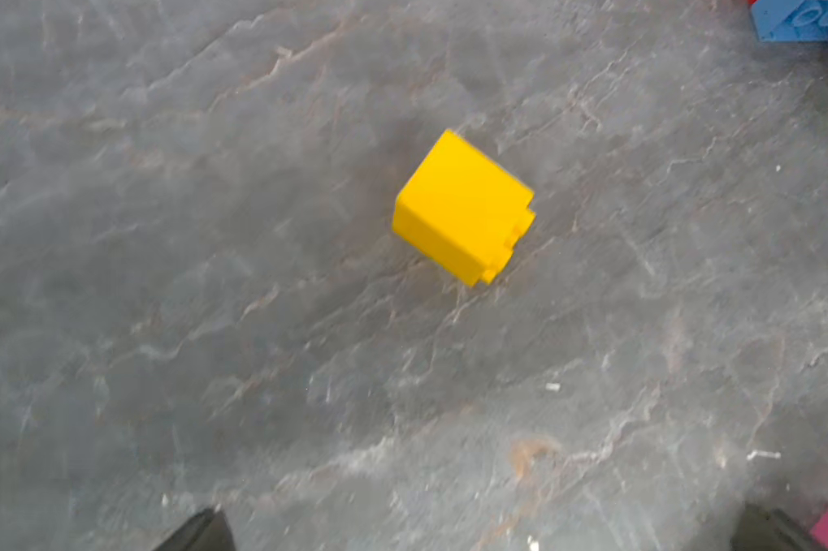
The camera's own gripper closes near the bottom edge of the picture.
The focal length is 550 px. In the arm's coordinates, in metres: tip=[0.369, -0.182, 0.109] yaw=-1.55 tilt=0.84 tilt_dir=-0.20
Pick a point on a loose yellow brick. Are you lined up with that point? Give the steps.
Loose yellow brick: at (461, 206)
Spot straight below the gripper: (411, 498)
Gap right in the image: about 0.010 m
Gap up in the image: about 0.089 m
Image right, in the arm's axes = (cos(yaw), sin(yaw)) = (cos(-1.55), sin(-1.55)) = (0.021, -1.000)
Image up, in the arm's axes = (-sin(yaw), cos(yaw)) = (1.000, 0.021)
Move = gap right * image right + gap up * image up = 0.010 * (0.021, -1.000) + 0.089 * (1.000, 0.021) = (0.089, -0.008) m
Target = tip + move = (0.369, -0.182) + (0.089, -0.008) = (0.458, -0.190) m
Length of the move = sqrt(0.089^2 + (-0.008)^2) = 0.089 m
Lined up (within 0.02 m)? 0.089 >= 0.02, so no
